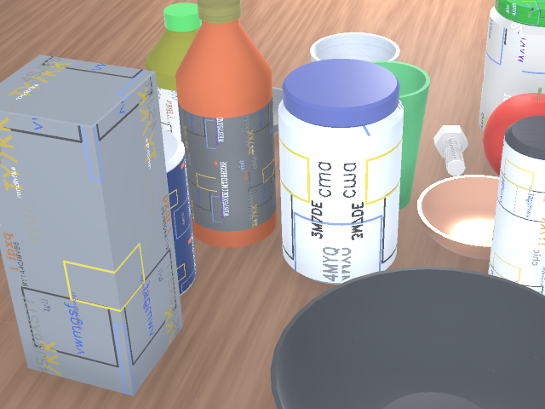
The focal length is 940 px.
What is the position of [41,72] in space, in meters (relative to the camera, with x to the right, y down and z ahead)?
(-0.132, -0.075, 0.540)

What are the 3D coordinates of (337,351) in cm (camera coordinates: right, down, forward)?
(4.0, 9.0, 57.8)

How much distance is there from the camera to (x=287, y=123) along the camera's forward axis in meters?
0.62

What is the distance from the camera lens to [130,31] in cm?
108.0

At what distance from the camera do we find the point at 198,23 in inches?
29.79

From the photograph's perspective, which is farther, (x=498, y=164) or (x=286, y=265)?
(x=498, y=164)

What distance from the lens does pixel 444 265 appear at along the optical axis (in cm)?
69.0

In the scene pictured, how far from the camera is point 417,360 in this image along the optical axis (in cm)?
59.0

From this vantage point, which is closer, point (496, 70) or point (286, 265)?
point (286, 265)

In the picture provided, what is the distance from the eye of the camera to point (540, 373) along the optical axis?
56.0 cm

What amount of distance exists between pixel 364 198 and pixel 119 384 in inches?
7.89

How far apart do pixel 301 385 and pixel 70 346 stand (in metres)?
0.15

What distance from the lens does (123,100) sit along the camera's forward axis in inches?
20.03

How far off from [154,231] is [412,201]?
267 mm

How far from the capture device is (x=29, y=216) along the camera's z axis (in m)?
0.54

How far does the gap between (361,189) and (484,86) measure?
25.7cm

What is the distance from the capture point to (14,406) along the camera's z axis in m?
0.58

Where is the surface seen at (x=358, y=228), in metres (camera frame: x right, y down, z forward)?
(0.059, 0.017, 0.643)

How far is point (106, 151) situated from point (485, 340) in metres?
0.26

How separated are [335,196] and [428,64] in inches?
15.82
